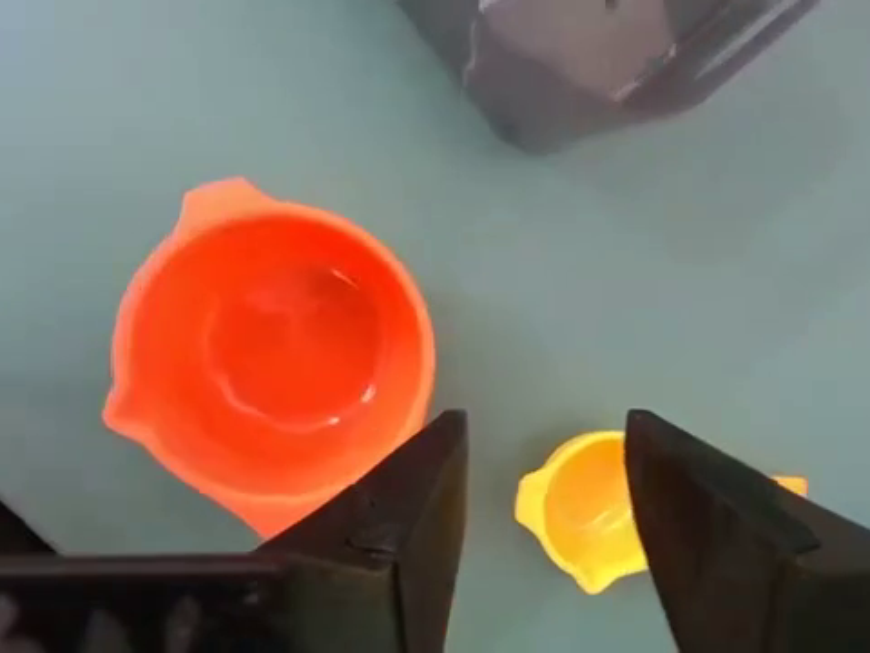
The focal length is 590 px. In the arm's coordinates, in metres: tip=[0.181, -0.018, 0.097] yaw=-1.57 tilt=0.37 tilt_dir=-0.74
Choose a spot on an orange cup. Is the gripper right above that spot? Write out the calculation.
Orange cup: pixel (272, 356)
Spot straight below the gripper: (451, 365)
Error right in the image ~ -0.059 m
Error up in the image ~ 0.006 m
Image right, in the arm's axes = (cos(yaw), sin(yaw)) = (cos(-1.57), sin(-1.57)) = (0.001, -1.000)
Image up, in the arm's axes = (-sin(yaw), cos(yaw)) = (1.000, 0.001)
Move = error right * image right + error up * image up = -0.059 * (0.001, -1.000) + 0.006 * (1.000, 0.001) = (0.006, 0.059) m
Goal = tip + move = (0.181, -0.018) + (0.006, 0.059) = (0.187, 0.041) m
Distance to move = sqrt(0.006**2 + 0.059**2) = 0.059 m
Lined up (within 0.02 m)? 0.059 >= 0.02, so no
